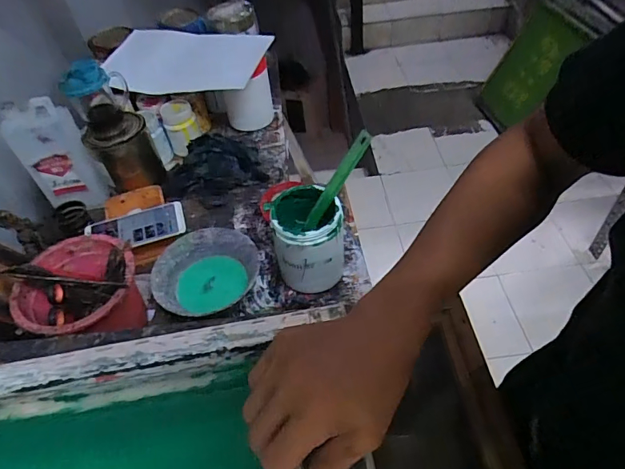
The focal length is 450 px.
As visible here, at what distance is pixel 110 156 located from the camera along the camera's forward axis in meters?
0.782

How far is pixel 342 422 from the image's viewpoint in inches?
10.51

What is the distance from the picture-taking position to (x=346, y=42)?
2.338m

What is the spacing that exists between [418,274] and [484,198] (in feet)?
0.303

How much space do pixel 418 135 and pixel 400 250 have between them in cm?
60.4

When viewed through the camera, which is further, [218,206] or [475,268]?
[218,206]

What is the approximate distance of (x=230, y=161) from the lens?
2.768ft

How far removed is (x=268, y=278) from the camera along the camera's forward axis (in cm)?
70.6

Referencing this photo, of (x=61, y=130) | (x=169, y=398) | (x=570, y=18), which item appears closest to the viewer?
(x=169, y=398)

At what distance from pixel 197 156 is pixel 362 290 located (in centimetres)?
40.5

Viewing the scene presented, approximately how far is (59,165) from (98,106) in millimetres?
120

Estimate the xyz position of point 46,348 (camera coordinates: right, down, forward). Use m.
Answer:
(-0.289, 0.123, 0.486)

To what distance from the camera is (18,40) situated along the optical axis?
2.854ft

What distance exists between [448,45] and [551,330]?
1.713 meters

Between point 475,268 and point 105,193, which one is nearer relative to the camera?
point 475,268

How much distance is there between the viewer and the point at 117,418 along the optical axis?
1.307 feet

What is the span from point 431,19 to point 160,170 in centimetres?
220.0

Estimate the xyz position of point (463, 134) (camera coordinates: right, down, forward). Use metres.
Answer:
(0.705, -0.464, 2.087)

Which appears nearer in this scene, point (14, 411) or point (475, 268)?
point (475, 268)

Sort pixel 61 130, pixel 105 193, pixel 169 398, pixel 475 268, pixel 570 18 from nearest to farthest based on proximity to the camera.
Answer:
pixel 475 268
pixel 169 398
pixel 61 130
pixel 105 193
pixel 570 18

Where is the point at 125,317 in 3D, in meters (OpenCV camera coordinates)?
(-0.235, 0.104, 0.562)

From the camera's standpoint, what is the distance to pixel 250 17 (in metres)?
0.997

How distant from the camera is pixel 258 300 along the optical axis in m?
0.680
